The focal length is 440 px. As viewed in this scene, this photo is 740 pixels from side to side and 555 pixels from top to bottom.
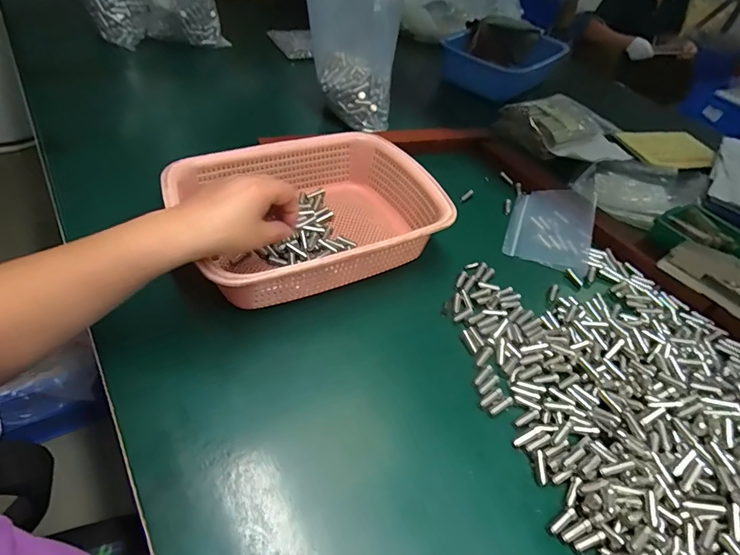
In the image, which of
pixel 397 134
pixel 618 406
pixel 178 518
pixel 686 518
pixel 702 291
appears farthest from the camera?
pixel 397 134

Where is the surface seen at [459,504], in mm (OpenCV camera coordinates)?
(75, 192, 362)

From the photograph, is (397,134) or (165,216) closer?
(165,216)

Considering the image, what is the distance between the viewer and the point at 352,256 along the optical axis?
0.444 m

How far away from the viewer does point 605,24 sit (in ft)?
7.014

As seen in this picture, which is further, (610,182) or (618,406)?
(610,182)

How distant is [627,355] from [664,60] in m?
2.227

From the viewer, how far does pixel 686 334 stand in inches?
20.20

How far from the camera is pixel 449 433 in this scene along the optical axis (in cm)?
39.7

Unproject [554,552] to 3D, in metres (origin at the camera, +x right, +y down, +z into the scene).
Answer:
(0.142, 0.212, 0.333)

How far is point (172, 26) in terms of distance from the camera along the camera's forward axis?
1.014m

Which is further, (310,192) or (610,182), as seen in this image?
(610,182)

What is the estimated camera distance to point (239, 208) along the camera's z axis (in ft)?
1.232

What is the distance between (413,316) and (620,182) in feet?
1.645

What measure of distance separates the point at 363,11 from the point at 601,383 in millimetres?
571

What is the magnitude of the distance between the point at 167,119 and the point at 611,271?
122.6 centimetres

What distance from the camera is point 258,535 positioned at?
0.307m

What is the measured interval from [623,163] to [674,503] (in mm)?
591

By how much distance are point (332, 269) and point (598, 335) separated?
300 mm

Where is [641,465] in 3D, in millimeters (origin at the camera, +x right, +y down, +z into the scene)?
(228, 159, 372)

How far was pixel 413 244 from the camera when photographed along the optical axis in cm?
50.2

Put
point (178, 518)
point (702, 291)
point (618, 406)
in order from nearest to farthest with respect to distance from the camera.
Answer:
point (178, 518), point (618, 406), point (702, 291)

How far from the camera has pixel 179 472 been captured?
33.7cm
